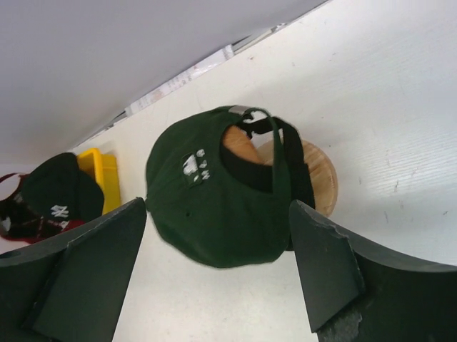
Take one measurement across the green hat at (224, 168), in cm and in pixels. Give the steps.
Real size ≈ 15.4 cm
Opposite edges: (215, 108), (240, 265)
Size in the image = √((240 - 215)² + (265 - 108)²) = 159 px
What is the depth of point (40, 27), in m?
0.41
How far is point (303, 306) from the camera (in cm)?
42.8
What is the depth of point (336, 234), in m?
0.10
